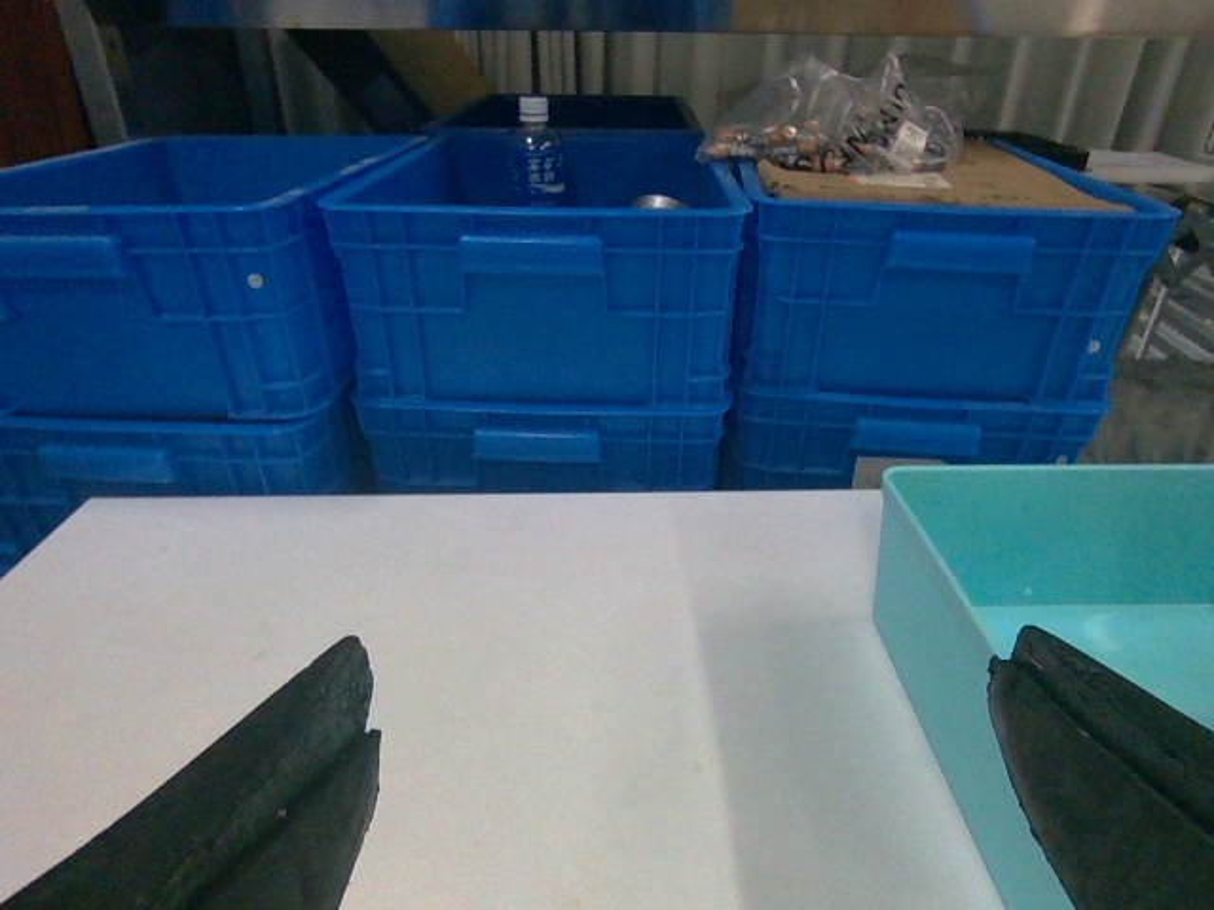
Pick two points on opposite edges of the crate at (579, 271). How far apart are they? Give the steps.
Physical span ≈ 29.1 cm
Endpoints: (344, 271), (735, 271)
Apparent span = 735 − 344 = 391 px
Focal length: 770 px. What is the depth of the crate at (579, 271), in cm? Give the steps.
Depth = focal length × physical span ÷ apparent span = 770 × 29.1 ÷ 391 = 57.3 cm
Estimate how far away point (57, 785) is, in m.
0.372
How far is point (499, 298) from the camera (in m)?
0.579
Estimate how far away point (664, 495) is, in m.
0.601
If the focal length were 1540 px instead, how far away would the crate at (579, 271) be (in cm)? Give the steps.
Depth = focal length × physical span ÷ apparent span = 1540 × 29.1 ÷ 391 = 114.6 cm
